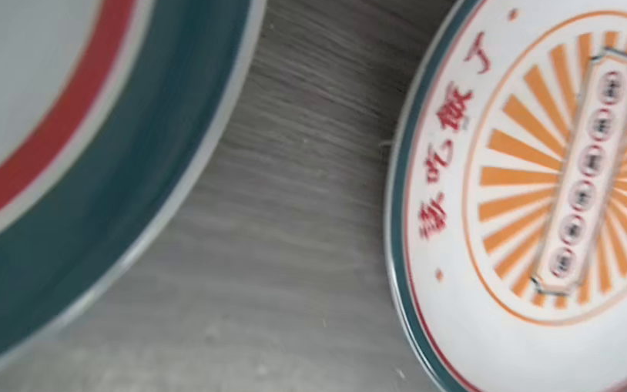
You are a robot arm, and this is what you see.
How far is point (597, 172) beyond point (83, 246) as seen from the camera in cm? Approx. 6.8 cm
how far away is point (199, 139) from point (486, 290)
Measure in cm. Approx. 11.5 cm
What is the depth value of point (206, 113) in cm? Approx. 10.4 cm
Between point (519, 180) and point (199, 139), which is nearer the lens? Point (199, 139)
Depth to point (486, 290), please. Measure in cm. Approx. 17.3 cm
